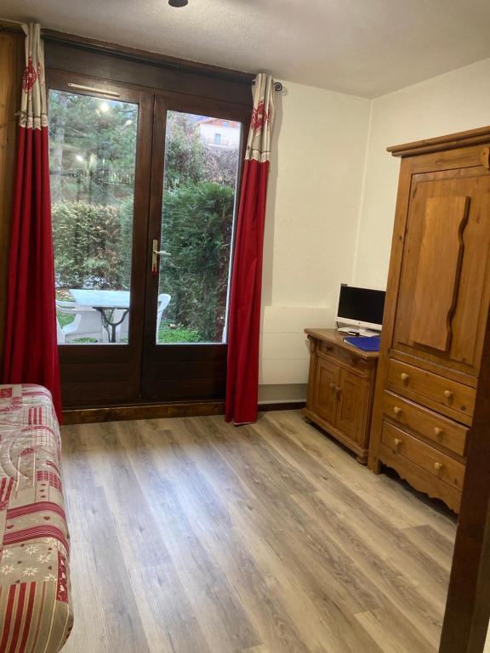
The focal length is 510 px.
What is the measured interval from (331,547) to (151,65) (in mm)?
3079

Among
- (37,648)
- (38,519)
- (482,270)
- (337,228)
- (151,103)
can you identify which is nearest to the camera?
(37,648)

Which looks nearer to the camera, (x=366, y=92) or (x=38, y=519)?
(x=38, y=519)

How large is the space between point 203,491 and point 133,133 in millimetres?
2352

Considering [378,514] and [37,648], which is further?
[378,514]

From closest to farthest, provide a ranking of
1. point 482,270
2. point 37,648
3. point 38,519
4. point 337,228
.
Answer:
point 37,648, point 38,519, point 482,270, point 337,228

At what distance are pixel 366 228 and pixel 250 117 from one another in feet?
3.99

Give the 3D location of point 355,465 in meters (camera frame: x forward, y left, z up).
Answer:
(3.21, -0.69, -0.87)

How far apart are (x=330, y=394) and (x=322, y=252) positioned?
1.17 meters

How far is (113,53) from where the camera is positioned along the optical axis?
323cm

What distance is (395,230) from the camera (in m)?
2.91

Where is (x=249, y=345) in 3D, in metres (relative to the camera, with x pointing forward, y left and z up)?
(3.74, -0.03, -0.14)

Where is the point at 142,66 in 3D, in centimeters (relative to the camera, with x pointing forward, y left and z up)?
(334, 67, 170)

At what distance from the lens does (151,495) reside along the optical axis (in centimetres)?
267

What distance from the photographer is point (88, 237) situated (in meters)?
3.44

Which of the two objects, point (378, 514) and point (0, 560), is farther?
point (378, 514)

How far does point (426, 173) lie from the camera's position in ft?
8.87

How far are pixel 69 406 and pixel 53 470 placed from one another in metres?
1.86

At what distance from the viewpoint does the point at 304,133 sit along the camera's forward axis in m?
3.82

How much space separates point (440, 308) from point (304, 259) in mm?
1565

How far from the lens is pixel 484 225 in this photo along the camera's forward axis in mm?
2383

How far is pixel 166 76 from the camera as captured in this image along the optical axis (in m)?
3.41

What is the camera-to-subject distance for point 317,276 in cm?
406
